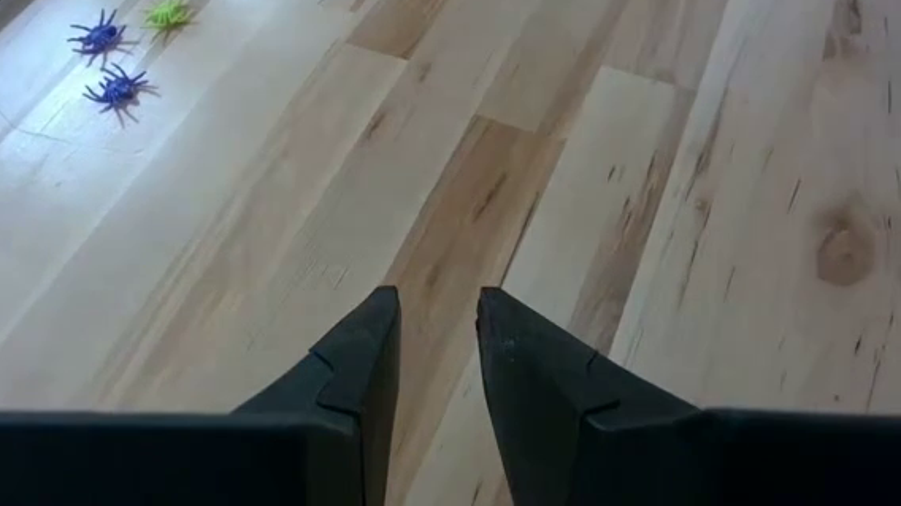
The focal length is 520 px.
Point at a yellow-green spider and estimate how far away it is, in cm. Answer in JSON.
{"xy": [168, 15], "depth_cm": 30.1}
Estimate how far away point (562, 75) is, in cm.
24.5
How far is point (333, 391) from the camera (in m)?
0.063
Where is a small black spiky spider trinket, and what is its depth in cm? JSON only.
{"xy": [119, 86], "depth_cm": 27.8}
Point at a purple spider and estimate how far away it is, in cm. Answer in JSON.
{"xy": [102, 38], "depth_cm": 29.8}
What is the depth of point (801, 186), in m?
0.204
